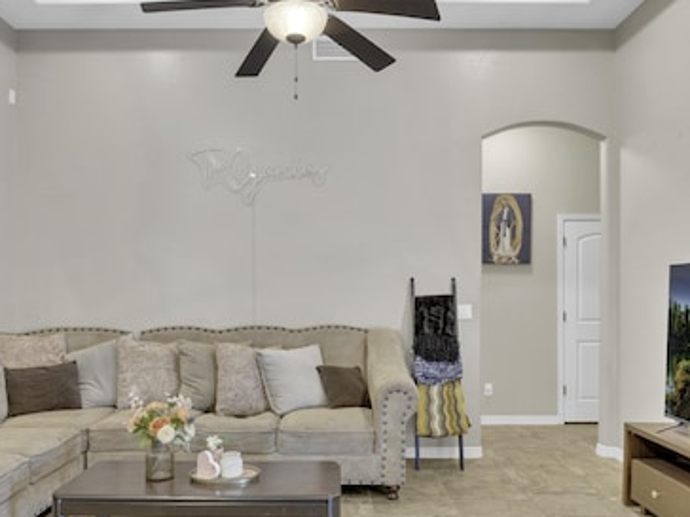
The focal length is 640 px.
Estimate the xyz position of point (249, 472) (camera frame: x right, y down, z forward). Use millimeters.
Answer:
(-446, 1000, 2905)

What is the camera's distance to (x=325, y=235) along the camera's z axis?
16.1ft

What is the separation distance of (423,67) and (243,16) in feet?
4.52

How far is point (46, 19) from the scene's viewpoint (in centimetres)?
477

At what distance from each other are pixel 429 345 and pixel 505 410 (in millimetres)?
1905

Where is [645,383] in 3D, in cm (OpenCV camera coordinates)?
(201, 85, 430)

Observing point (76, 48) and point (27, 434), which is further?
point (76, 48)

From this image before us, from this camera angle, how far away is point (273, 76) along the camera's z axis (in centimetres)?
496

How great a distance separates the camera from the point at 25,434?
133 inches

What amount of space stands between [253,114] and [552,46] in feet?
7.62

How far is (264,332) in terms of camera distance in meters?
4.66

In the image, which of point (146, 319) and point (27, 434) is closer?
point (27, 434)

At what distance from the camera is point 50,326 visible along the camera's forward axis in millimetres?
4793

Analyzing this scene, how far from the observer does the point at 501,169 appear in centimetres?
622

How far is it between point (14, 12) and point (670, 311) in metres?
4.75

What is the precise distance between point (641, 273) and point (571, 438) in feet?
5.74

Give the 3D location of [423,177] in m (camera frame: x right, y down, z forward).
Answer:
(0.59, -0.61, 4.96)

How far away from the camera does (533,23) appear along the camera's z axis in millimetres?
4950

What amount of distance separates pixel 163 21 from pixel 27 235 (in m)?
1.90

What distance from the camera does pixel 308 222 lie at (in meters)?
4.90
